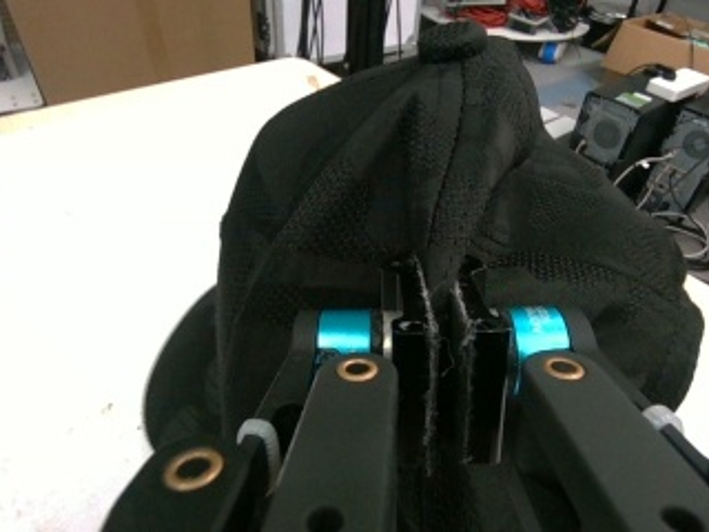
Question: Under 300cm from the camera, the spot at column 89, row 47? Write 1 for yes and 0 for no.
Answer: 1

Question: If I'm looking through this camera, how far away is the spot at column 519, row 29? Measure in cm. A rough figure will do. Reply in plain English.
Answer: Along the camera's viewing axis, the spot at column 519, row 29 is 246cm out.

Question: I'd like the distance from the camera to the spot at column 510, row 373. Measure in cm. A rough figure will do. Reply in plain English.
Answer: In this image, the depth of the spot at column 510, row 373 is roughly 8cm.

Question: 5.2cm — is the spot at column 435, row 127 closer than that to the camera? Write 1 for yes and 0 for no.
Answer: 0

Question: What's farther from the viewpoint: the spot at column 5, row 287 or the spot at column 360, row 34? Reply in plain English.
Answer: In this photo, of the spot at column 5, row 287 and the spot at column 360, row 34, the more distant one is the spot at column 360, row 34.

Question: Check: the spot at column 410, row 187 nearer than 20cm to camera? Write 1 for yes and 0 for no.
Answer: 1

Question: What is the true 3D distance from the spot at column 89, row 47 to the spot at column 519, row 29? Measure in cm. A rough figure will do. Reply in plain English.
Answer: The Euclidean distance from the spot at column 89, row 47 to the spot at column 519, row 29 measures 200cm.

